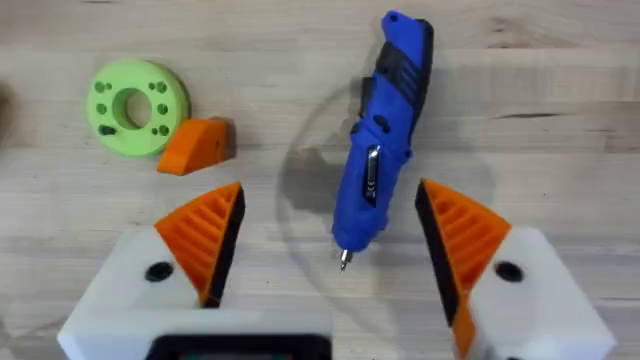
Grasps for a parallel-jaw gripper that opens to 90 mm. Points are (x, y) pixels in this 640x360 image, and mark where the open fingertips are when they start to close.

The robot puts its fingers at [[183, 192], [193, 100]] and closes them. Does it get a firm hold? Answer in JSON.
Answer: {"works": true}

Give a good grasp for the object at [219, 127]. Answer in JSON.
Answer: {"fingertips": [[170, 182], [212, 112]]}

